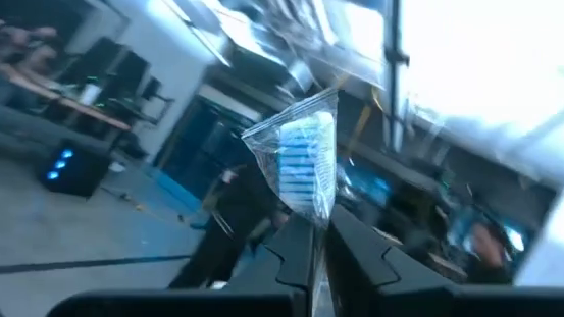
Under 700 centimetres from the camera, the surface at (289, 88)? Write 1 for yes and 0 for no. 1
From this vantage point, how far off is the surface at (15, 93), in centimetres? It's 295.3 centimetres away.
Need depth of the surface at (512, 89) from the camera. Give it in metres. About 2.763 metres from the camera.
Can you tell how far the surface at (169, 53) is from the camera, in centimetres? The surface at (169, 53) sits about 442.9 centimetres away.
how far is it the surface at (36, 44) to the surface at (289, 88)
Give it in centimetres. Roughly 306.3 centimetres in a straight line.
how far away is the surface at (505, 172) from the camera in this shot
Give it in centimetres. 403.5 centimetres.
